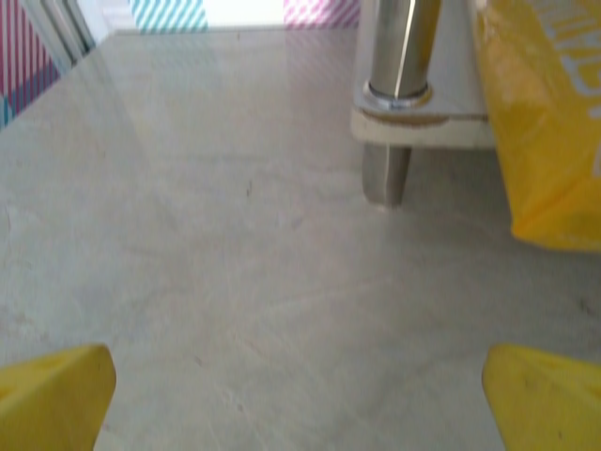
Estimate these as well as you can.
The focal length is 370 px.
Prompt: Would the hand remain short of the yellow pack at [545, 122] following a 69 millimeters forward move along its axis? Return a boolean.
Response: false

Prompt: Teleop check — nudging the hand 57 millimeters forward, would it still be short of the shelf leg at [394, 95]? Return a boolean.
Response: true

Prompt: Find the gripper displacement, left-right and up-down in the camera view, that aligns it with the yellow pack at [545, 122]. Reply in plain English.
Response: Move 73 millimeters right and 53 millimeters up to align with the yellow pack at [545, 122].

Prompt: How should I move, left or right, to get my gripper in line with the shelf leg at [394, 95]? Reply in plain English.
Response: right

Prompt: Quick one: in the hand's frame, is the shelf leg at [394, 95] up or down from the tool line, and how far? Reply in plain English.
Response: Looks like 54 millimeters up.

